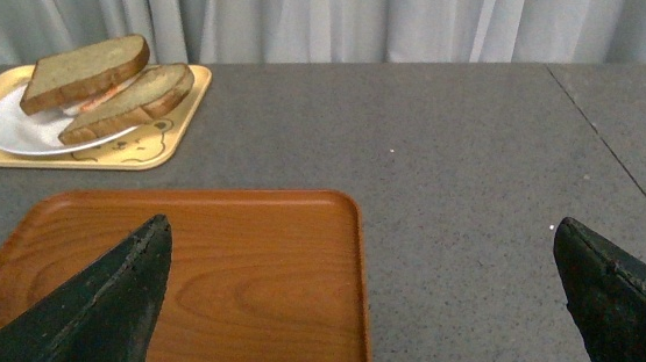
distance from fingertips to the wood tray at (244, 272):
30.1 centimeters
